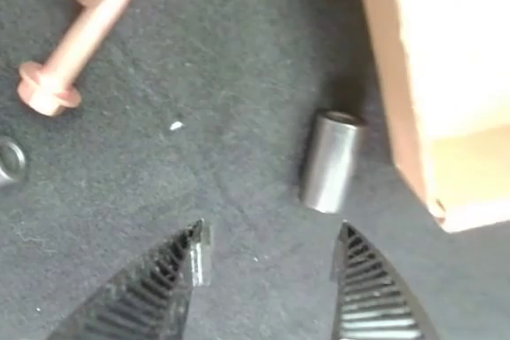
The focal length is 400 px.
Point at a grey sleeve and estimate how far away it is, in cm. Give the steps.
Location: (332, 162)
Edge pixels: (317, 210), (343, 112)
Size in the image = √((343 − 317)² + (210 − 112)²) = 101 px
True size ≈ 4.1 cm
Distance from the camera = focal length × true size / size in the image = 400 × 4.1 / 101 = 16.2 cm
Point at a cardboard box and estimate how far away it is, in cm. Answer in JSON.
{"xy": [439, 71], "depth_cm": 15.0}
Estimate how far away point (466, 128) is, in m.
0.162
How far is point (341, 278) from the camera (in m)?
0.100
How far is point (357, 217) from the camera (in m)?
0.180
